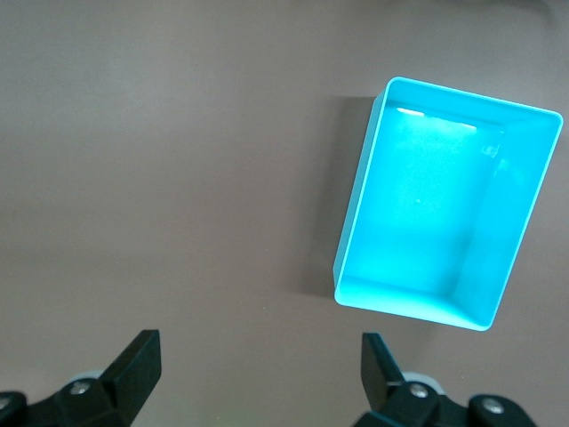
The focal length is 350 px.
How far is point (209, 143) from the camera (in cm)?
55.2
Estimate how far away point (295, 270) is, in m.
0.59
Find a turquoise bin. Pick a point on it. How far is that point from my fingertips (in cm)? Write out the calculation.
Where the fingertips would meet: pixel (263, 340), depth ≈ 16.4 cm
Turquoise bin: pixel (455, 160), depth ≈ 56.0 cm
Ahead = object depth - fingertip depth = 56.0 - 16.4 = 39.6 cm
Right of the fingertips ≈ 28.8 cm
Down from the fingertips ≈ -14.9 cm
Distance = sqrt(ahead^2 + right^2 + down^2) = sqrt(39.6^2 + 28.8^2 + (-14.9)^2) = 51.2 cm
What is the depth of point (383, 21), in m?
0.52
